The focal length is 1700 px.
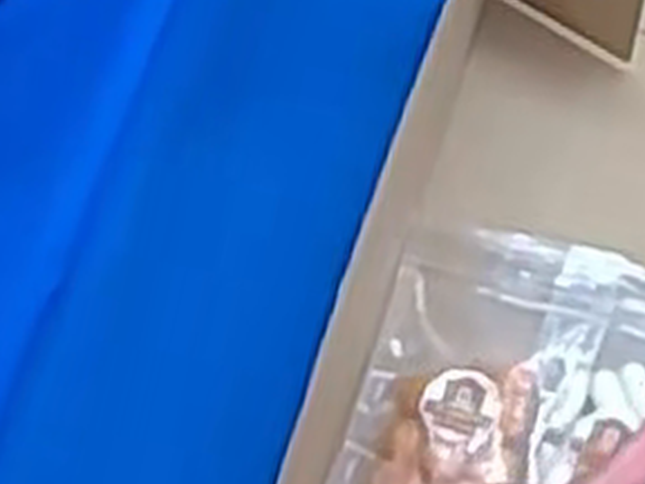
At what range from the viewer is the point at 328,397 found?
0.73 meters

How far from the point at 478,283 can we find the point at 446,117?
3.15 inches

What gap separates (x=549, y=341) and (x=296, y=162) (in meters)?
0.15

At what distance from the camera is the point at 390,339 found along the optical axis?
0.76 m

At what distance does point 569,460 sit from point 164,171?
0.767 feet

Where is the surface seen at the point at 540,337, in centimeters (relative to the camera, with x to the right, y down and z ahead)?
(9.7, 4.2, 74.8)

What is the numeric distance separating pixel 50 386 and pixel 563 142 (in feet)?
0.86

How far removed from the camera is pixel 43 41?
79.4 cm

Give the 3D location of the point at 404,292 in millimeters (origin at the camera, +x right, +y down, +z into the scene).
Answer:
(37, 23, 767)

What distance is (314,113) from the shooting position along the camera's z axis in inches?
32.11

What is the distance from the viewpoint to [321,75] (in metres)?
0.82

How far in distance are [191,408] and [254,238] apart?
91mm

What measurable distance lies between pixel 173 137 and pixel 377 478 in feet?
0.65

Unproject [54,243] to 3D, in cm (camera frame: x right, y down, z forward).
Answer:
(-12.0, 0.0, 76.8)

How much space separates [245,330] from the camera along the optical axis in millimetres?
774

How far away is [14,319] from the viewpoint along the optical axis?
751mm

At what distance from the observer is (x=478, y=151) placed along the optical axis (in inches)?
31.07

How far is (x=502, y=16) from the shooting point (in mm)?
809
